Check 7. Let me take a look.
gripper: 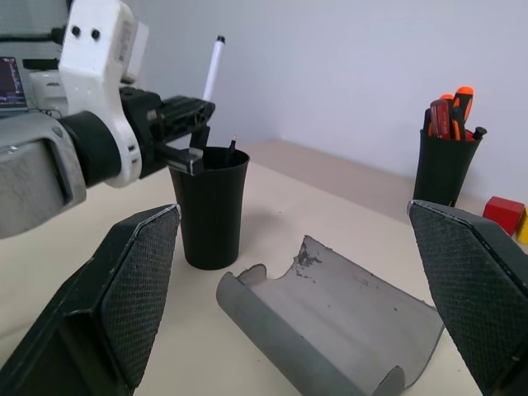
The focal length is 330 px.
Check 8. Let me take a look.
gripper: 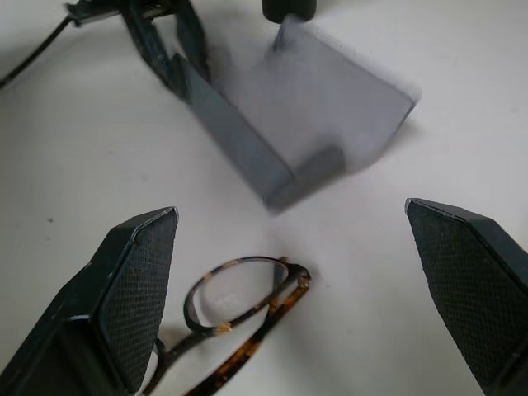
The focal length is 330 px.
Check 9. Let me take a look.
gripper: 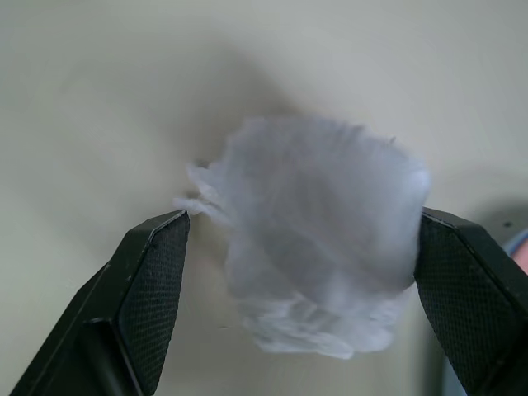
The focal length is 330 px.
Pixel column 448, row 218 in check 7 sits 0.080 m from the camera.
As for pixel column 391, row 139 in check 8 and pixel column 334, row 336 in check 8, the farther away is pixel column 391, row 139 in check 8.
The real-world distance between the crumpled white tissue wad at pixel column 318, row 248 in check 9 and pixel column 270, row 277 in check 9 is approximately 0.015 m.
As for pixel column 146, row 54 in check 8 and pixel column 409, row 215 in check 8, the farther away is pixel column 146, row 54 in check 8.
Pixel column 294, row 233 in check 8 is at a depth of 0.196 m.
